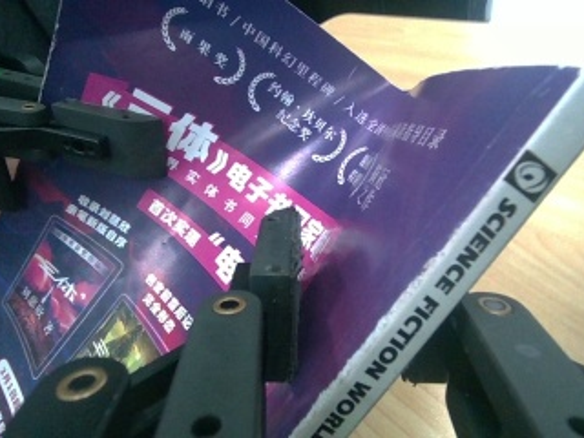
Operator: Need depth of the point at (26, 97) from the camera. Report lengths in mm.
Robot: 171
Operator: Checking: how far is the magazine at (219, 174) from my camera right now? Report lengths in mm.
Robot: 149
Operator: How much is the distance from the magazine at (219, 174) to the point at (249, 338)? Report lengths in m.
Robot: 0.097
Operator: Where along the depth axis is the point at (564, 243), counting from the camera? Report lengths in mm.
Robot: 210
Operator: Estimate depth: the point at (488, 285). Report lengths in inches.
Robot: 8.1
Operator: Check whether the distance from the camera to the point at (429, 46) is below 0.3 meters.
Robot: no
